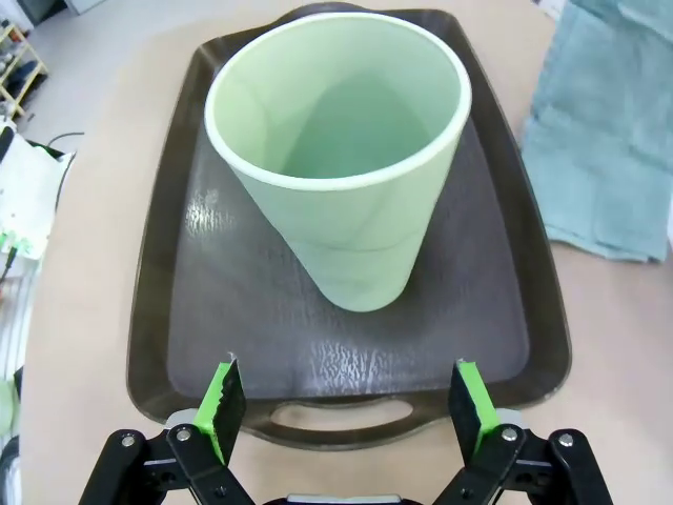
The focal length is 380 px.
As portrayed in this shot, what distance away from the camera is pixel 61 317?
278 mm

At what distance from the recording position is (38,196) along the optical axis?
42.7 cm

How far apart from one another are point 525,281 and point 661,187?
0.546 feet

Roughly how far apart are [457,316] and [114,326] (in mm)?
261

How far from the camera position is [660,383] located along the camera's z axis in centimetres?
19.9

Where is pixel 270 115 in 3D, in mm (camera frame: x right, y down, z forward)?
(-30, -62, 153)

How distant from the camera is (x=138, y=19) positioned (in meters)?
2.171

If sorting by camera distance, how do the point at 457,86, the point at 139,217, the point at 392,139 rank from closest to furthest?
1. the point at 457,86
2. the point at 392,139
3. the point at 139,217

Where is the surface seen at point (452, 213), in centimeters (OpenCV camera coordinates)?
(8.0, -3.5, 26.6)

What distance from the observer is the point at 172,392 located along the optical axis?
0.238m

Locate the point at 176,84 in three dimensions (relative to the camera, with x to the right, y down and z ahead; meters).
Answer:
(-0.192, -0.205, 0.382)

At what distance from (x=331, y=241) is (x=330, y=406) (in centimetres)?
13.5

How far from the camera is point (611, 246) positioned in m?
0.244

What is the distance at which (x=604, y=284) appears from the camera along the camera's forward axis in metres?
0.236

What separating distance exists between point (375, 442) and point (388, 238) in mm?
117

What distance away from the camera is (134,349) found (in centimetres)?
23.2

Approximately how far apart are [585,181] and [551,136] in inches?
1.83

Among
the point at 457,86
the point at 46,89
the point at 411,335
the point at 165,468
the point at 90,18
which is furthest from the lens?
the point at 90,18

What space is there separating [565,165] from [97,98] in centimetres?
243.0

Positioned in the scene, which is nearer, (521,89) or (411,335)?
(411,335)

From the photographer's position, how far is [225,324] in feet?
0.832

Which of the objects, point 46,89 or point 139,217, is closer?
point 139,217

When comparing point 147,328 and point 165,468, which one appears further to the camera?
point 147,328
